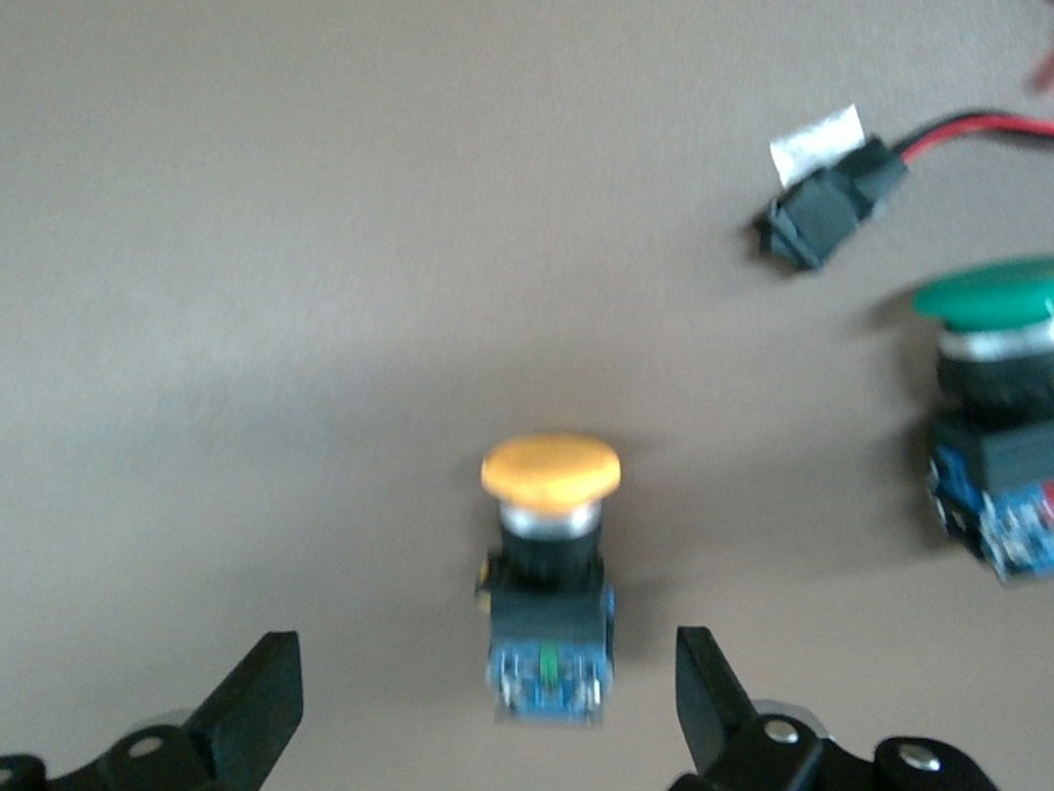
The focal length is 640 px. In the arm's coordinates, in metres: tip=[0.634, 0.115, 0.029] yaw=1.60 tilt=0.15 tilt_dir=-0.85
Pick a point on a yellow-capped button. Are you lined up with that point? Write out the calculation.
Yellow-capped button: pixel (547, 473)
Spot straight below the gripper: (503, 608)
Offset right in the picture ≈ 0.013 m
Offset up in the picture ≈ 0.039 m
Picture right, in the arm's axes = (cos(yaw), sin(yaw)) = (cos(1.60), sin(1.60)) = (-0.029, 1.000)
Picture up, in the arm's axes = (-sin(yaw), cos(yaw)) = (-1.000, -0.029)
Move = offset right × picture right + offset up × picture up = 0.013 × (-0.029, 1.000) + 0.039 × (-1.000, -0.029) = (-0.039, 0.012) m
New position = tip + move = (0.634, 0.115) + (-0.039, 0.012) = (0.595, 0.127) m
Distance to move = √((-0.039)² + 0.012²) = 0.041 m
Lined up (within 0.02 m)? 0.041 ≥ 0.02, so no
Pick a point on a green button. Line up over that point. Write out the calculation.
Green button: pixel (1008, 295)
Spot straight below the gripper: (503, 608)
Offset right in the picture ≈ 0.126 m
Offset up in the picture ≈ 0.086 m
Picture right, in the arm's axes = (cos(yaw), sin(yaw)) = (cos(1.60), sin(1.60)) = (-0.029, 1.000)
Picture up, in the arm's axes = (-sin(yaw), cos(yaw)) = (-1.000, -0.029)
Move = offset right × picture right + offset up × picture up = 0.126 × (-0.029, 1.000) + 0.086 × (-1.000, -0.029) = (-0.090, 0.124) m
New position = tip + move = (0.634, 0.115) + (-0.090, 0.124) = (0.544, 0.239) m
Distance to move = √((-0.090)² + 0.124²) = 0.153 m
Lined up already (within 0.02 m)? 0.153 ≥ 0.02, so no
